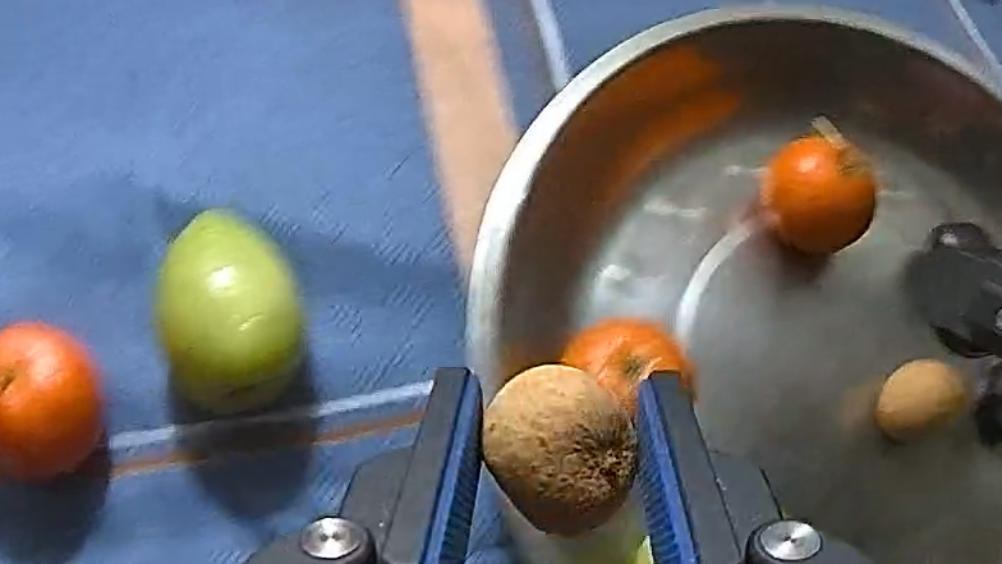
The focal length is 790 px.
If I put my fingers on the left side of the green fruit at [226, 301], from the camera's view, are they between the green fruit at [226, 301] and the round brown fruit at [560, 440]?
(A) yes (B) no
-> (B) no
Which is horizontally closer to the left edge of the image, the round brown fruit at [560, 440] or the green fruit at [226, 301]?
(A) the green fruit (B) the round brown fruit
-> (A) the green fruit
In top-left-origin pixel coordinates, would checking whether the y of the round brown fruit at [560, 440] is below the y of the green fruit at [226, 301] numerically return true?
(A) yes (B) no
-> (B) no
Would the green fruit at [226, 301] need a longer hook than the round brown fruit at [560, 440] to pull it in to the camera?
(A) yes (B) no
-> (A) yes
